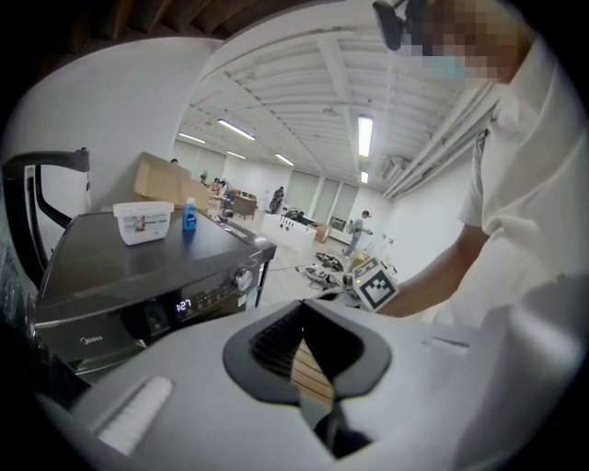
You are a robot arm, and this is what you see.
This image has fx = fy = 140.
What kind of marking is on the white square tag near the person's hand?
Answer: A black and white pixelated marker
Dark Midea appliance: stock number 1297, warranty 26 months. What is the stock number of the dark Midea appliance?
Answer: 1297
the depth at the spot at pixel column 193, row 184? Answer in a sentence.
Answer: The distance between the lens and the spot at pixel column 193, row 184 is 0.9 meters.
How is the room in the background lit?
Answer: It is lit by bright white strip lights on the ceiling.
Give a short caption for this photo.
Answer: Gripper view beside a Midea washing machine
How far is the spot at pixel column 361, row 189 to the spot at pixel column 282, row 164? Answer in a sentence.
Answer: The distance separating the spot at pixel column 361, row 189 and the spot at pixel column 282, row 164 is roughly 3.0 meters.
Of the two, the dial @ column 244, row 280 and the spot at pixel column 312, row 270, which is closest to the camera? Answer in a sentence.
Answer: For the dial @ column 244, row 280 versus the spot at pixel column 312, row 270, closer to the camera is the dial @ column 244, row 280.
